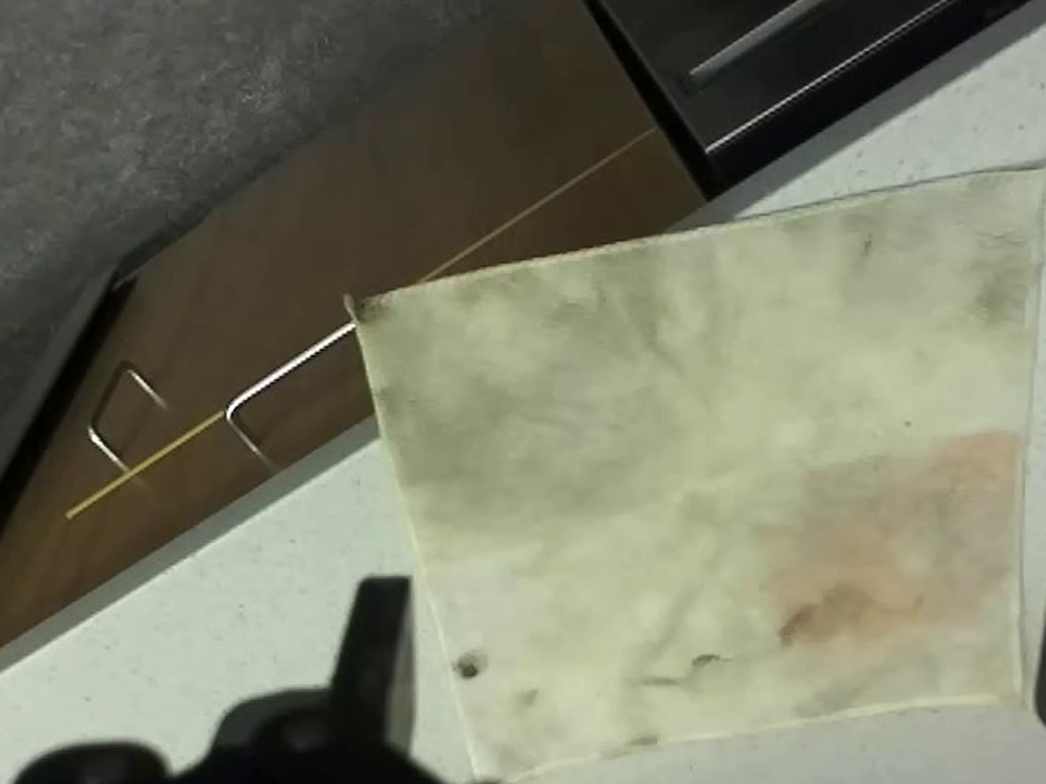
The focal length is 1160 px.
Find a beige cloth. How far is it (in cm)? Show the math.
Pixel: (707, 411)
Endpoints: (414, 534), (1024, 433)
Size in the image = √((1024 − 414)² + (534 − 433)²) = 618 px
True size ≈ 28.9 cm
Depth = focal length × true size / size in the image = 1160 × 28.9 / 618 = 54.2 cm
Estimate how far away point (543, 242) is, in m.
0.637
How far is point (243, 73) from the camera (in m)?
1.313
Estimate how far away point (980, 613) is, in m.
0.599
